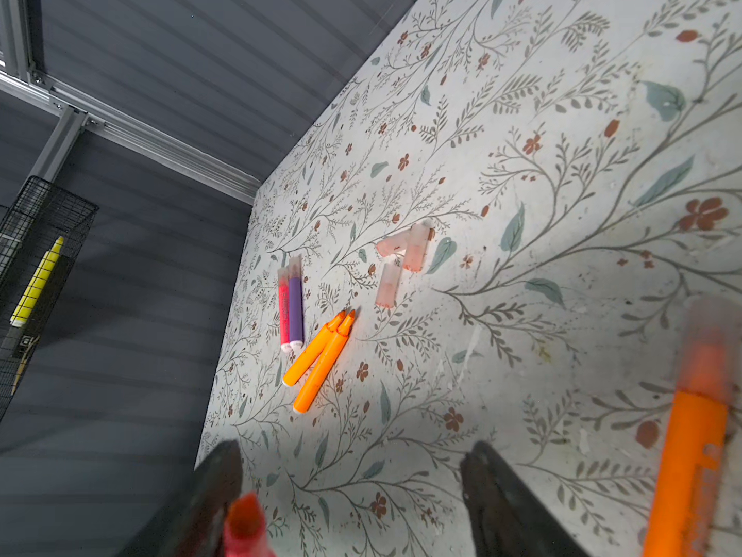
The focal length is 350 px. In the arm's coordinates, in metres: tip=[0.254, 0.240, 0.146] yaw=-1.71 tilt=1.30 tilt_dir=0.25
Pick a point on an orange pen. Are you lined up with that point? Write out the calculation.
Orange pen: pixel (690, 444)
Going straight down, the gripper lands at: (582, 488)
Error right in the picture ≈ 0.048 m
Error up in the picture ≈ 0.010 m
Picture right, in the arm's axes = (cos(yaw), sin(yaw)) = (cos(-1.71), sin(-1.71)) = (-0.139, -0.990)
Picture up, in the arm's axes = (-sin(yaw), cos(yaw)) = (0.990, -0.139)
Move = error right × picture right + error up × picture up = 0.048 × (-0.139, -0.990) + 0.010 × (0.990, -0.139) = (0.003, -0.049) m
Target = tip + move = (0.254, 0.240) + (0.003, -0.049) = (0.257, 0.191) m
Distance to move = √(0.003² + (-0.049)²) = 0.049 m
Lined up (within 0.02 m)? 0.049 ≥ 0.02, so no
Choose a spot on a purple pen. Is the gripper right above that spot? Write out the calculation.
Purple pen: pixel (294, 307)
Going straight down, the gripper lands at: (582, 488)
Error right in the picture ≈ -0.271 m
Error up in the picture ≈ 0.205 m
Picture right, in the arm's axes = (cos(yaw), sin(yaw)) = (cos(-1.71), sin(-1.71)) = (-0.139, -0.990)
Picture up, in the arm's axes = (-sin(yaw), cos(yaw)) = (0.990, -0.139)
Move = error right × picture right + error up × picture up = -0.271 × (-0.139, -0.990) + 0.205 × (0.990, -0.139) = (0.241, 0.240) m
Target = tip + move = (0.254, 0.240) + (0.241, 0.240) = (0.495, 0.480) m
Distance to move = √(0.241² + 0.240²) = 0.340 m
Lined up (within 0.02 m)? 0.340 ≥ 0.02, so no
